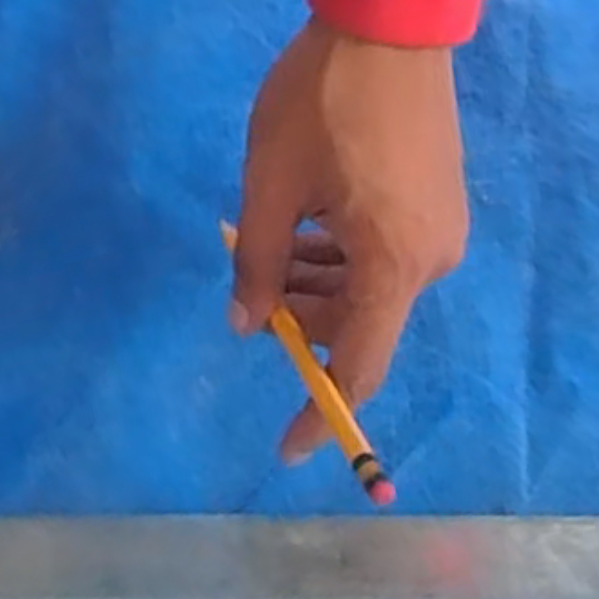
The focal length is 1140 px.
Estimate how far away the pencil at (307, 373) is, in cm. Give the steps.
Edges: (223, 221), (388, 504)
Physical span across the view ≈ 11.5 cm
Apparent span = sqrt((388 - 223)^2 + (504 - 221)^2) = 328 px
Depth = focal length * physical span / apparent span = 1140 * 11.5 / 328 = 40.0 cm
